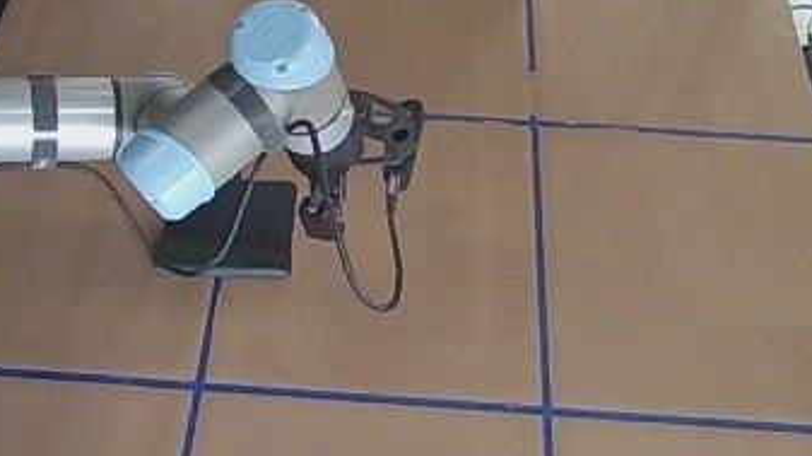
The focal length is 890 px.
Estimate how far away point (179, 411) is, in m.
1.01
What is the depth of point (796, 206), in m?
1.16
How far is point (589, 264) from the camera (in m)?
1.12
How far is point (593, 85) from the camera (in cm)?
128.1
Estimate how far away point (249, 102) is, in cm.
69.8
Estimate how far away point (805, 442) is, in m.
0.99
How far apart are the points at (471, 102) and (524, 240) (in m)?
0.23
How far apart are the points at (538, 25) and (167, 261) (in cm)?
65.0
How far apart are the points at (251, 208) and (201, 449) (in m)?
0.31
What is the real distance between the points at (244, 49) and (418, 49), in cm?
65.0
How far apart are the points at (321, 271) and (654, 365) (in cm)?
41.0
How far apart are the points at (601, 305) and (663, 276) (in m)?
0.09
